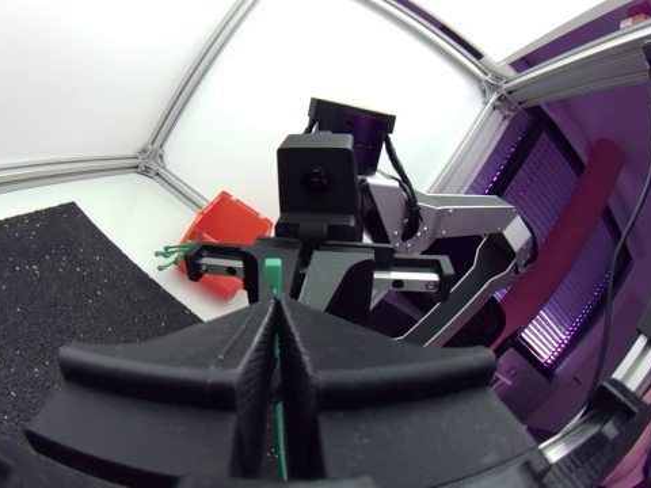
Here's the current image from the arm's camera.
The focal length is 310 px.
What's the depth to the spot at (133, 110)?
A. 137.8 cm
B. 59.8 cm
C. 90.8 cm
B
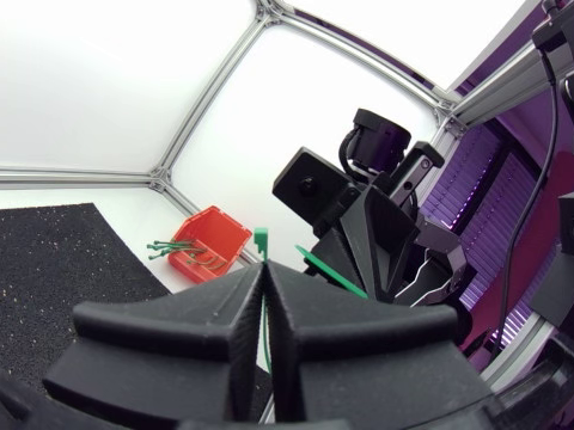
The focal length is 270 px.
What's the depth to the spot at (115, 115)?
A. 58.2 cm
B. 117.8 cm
A
